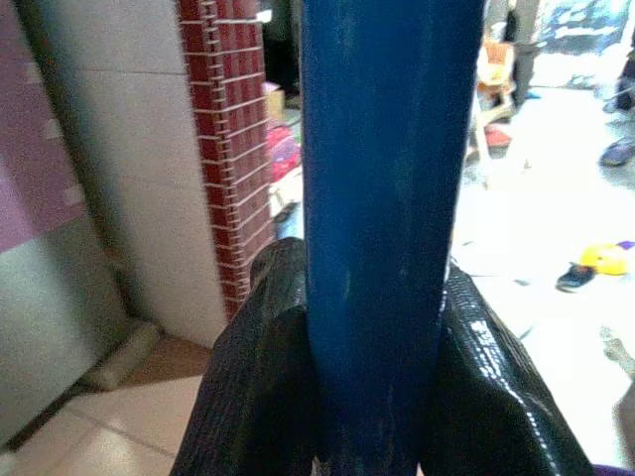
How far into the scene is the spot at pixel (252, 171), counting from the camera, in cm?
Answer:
90.6 centimetres
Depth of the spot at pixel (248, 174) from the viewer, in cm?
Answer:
89.0 centimetres
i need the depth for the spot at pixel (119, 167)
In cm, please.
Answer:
94.8 centimetres
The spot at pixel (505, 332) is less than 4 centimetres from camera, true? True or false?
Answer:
false
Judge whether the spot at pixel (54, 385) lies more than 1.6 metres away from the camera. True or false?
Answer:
false
